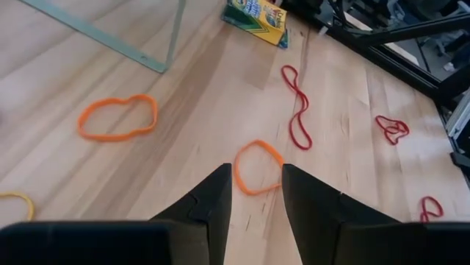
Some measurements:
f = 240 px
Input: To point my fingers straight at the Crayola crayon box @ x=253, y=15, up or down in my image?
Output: Up.
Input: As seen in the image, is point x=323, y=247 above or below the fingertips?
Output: Below.
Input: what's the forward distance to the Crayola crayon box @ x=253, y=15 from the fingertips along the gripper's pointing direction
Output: About 311 mm.
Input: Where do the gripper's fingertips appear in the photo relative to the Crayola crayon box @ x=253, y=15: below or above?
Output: Below.
